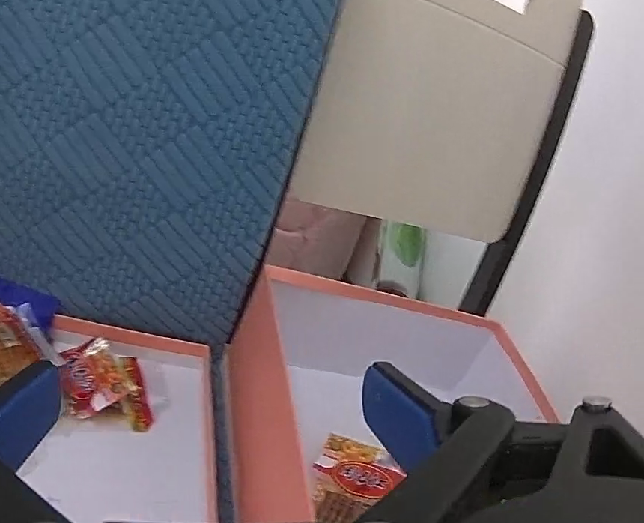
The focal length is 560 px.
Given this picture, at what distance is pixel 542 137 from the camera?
61.8 centimetres

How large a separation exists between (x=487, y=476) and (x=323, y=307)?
0.48 metres

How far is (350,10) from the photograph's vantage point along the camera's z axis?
1.593 ft

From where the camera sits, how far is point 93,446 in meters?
0.43

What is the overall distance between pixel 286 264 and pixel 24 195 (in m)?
0.84

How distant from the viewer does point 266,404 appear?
43.1cm

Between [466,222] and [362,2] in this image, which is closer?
[362,2]

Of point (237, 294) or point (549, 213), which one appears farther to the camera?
point (549, 213)

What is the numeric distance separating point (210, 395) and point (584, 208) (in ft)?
2.01

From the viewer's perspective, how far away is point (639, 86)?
0.70 meters

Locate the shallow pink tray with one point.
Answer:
[138, 339]

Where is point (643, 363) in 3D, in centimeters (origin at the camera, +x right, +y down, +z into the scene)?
(43.5, 13.5, 64.9)

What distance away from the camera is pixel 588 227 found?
780 millimetres

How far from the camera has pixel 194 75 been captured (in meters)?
0.43

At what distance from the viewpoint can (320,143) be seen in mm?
539

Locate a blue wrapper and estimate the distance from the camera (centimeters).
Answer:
[4,294], 47.7 centimeters

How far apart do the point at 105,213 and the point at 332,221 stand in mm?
806

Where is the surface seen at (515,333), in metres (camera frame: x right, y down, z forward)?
(0.327, 0.120, 0.894)
